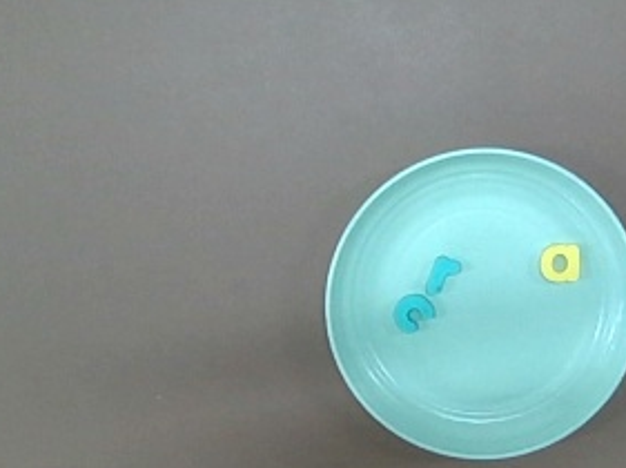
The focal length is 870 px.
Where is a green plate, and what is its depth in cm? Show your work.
Location: (480, 337)
Opposite edges: (484, 150), (484, 457)
Span in pixels = 457 - 150 = 307 px
True span ≈ 19.6 cm
Distance = focal length * true span / span in pixels = 870 * 19.6 / 307 = 55.5 cm
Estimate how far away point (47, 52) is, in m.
0.542
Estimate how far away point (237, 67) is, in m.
0.543
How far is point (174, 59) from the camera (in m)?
0.543
